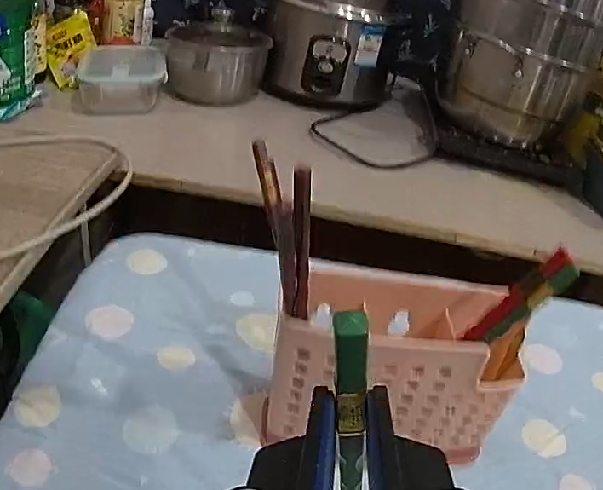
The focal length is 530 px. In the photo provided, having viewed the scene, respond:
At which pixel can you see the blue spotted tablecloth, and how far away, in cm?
(142, 386), 42.6 cm

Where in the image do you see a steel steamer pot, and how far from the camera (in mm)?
(536,53), 704 mm

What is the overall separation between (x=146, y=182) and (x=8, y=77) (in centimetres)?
30.8

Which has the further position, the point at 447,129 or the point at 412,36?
the point at 412,36

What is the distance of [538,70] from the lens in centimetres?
71.7

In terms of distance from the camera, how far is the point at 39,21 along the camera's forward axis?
31.18 inches

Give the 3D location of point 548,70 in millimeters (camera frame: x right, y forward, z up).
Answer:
(377, 717, 276)

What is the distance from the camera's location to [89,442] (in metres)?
0.370

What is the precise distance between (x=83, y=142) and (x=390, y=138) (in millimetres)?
498

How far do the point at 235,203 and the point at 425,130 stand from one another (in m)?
0.424

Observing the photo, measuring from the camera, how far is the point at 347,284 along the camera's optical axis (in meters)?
0.367

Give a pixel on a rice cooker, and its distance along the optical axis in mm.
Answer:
(330,35), 824 mm

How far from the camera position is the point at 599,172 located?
770 mm

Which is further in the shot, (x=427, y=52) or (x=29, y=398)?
(x=427, y=52)

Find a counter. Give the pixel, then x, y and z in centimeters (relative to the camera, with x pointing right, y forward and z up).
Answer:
(24, 188), at (-31.5, 53.2, 6.5)

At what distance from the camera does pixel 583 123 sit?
89.7cm

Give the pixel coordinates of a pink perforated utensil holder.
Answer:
(400,395)

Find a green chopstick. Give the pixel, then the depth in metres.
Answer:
(348, 395), 0.112 metres

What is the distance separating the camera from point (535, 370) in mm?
505

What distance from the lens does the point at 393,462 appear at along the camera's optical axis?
0.087m

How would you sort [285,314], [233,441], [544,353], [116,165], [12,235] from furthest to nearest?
1. [116,165]
2. [544,353]
3. [12,235]
4. [233,441]
5. [285,314]

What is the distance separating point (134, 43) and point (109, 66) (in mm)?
210

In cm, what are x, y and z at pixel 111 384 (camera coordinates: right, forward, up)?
(-16.7, 42.2, -11.9)
